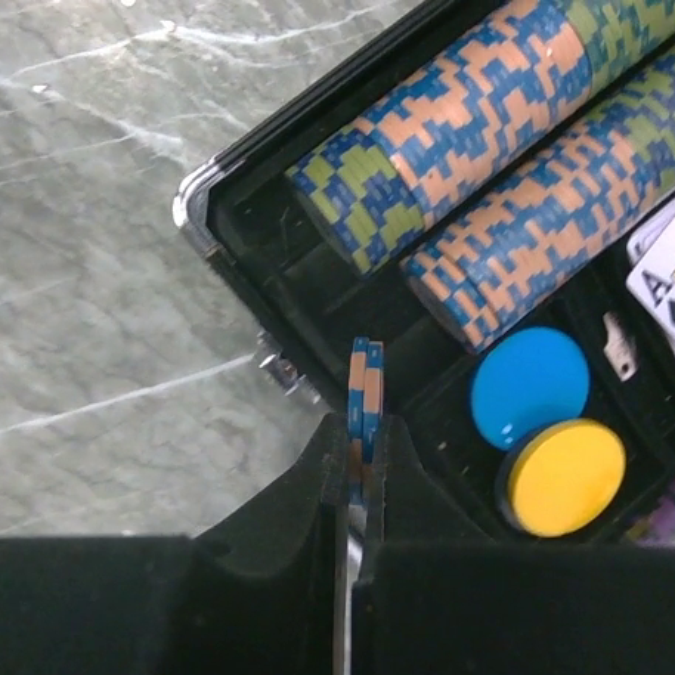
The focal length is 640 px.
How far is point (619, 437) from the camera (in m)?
0.266
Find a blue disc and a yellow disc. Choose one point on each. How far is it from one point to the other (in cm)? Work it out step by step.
Blue disc: pixel (532, 377), depth: about 24.6 cm
Yellow disc: pixel (572, 464), depth: about 24.8 cm
Difference in the image plane: about 3.7 cm
Depth difference = 24.8 - 24.6 = 0.2 cm
Distance = sqrt(difference in the image plane^2 + depth difference^2) = sqrt(3.7^2 + 0.2^2) = 3.7 cm
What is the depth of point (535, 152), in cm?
21.0
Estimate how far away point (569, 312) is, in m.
0.240
